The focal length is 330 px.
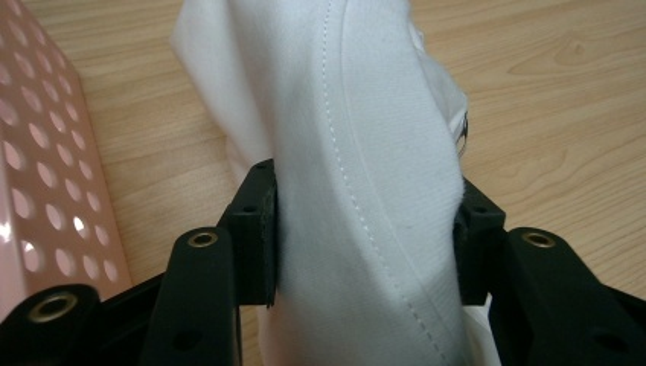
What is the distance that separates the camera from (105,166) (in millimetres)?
163

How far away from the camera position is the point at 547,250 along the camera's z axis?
67 mm

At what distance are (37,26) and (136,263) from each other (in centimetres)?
11.1

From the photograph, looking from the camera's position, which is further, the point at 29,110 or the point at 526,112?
the point at 526,112

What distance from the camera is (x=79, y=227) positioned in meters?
0.117

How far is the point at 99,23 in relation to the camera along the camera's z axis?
18.8 cm

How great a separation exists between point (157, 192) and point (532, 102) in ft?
0.742

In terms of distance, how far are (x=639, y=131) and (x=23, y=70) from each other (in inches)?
12.72

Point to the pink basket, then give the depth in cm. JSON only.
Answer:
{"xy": [47, 200], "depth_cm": 10.2}

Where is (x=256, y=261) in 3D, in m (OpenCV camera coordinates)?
(-0.015, 0.018, 0.077)

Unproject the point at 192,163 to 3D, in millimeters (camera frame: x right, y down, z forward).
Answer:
(-67, -10, 169)

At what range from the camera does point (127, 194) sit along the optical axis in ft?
0.526

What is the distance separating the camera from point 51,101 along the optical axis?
0.423 ft

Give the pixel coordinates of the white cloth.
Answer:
[366,200]

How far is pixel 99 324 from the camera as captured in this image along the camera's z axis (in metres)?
0.059

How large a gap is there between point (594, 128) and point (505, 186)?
8.1 centimetres

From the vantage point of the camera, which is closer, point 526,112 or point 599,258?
point 599,258

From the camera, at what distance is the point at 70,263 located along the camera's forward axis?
0.103 m

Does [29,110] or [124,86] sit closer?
[29,110]
